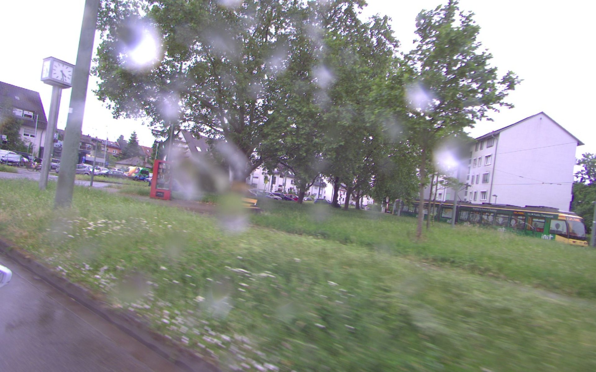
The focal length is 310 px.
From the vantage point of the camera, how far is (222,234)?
691 centimetres

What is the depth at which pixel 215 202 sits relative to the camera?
1988 centimetres

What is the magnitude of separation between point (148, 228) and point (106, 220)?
943 millimetres

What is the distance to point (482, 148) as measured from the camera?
4917cm

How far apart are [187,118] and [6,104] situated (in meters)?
45.1

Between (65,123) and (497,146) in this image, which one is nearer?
(65,123)

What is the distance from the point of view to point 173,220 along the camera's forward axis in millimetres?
6922

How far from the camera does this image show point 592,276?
24.6ft

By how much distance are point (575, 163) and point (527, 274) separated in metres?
52.4

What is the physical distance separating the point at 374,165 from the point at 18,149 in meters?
58.9

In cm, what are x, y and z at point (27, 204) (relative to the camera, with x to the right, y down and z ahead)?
(-594, 22, 668)

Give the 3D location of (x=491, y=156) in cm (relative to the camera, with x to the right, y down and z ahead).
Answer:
(2888, -546, 4610)

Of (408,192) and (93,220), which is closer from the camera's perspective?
(93,220)

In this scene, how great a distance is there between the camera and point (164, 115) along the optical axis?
20.9 metres

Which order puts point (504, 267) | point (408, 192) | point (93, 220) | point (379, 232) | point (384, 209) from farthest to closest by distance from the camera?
1. point (384, 209)
2. point (408, 192)
3. point (379, 232)
4. point (504, 267)
5. point (93, 220)

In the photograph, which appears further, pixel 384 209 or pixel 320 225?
pixel 384 209

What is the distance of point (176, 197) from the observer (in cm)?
1969

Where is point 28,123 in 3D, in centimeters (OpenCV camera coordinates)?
(-4812, -1215, 5439)

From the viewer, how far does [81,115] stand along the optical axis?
7.11 m

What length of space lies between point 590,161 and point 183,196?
2721 inches

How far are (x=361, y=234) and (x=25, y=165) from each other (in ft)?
154

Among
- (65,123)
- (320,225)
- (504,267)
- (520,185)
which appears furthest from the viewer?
(520,185)

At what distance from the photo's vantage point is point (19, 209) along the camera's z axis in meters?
6.57
